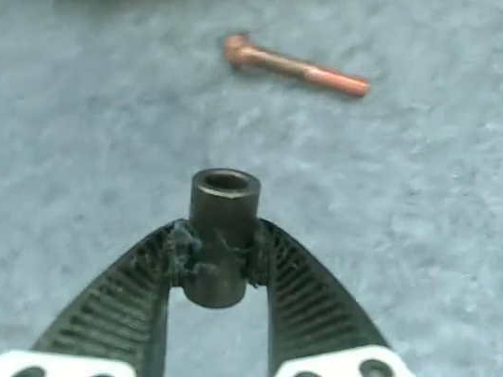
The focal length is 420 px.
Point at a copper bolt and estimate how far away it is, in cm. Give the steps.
Position in the image: (240, 52)
Edge pixels: (224, 45), (361, 96)
Size in the image = sqrt((361 - 224)**2 + (96 - 45)**2) = 146 px
True size ~ 7.3 cm
Depth = focal length * true size / size in the image = 420 * 7.3 / 146 = 21.0 cm
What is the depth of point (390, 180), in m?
0.209
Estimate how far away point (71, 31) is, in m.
0.251
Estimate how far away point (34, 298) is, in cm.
25.3
